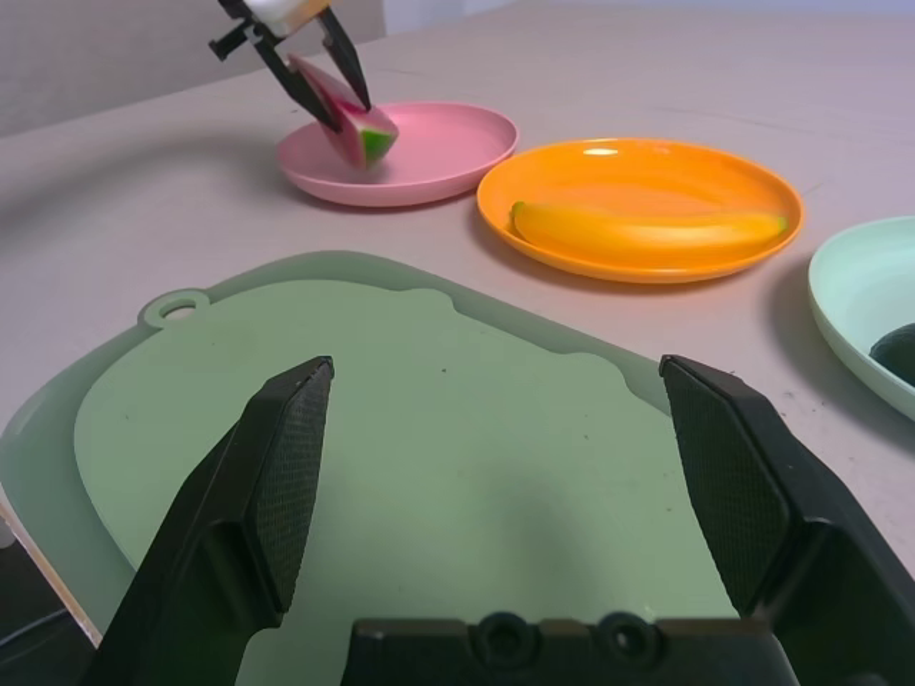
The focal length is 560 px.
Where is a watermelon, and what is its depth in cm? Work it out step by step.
Position in the image: (366, 136)
Edge pixels: (292, 64), (384, 155)
Apparent size = sqrt((384 - 292)**2 + (155 - 64)**2) = 129 px
True size ~ 8.5 cm
Depth = focal length * true size / apparent size = 560 * 8.5 / 129 = 36.9 cm
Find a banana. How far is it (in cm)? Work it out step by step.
Position in the image: (576, 232)
Edge pixels: (517, 231), (771, 243)
Apparent size = sqrt((771 - 517)**2 + (243 - 231)**2) = 254 px
True size ~ 14.0 cm
Depth = focal length * true size / apparent size = 560 * 14.0 / 254 = 30.9 cm
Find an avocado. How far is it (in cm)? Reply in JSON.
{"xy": [894, 350], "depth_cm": 22.2}
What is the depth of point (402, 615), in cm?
17.7
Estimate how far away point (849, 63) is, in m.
0.593
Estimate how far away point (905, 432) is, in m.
0.225
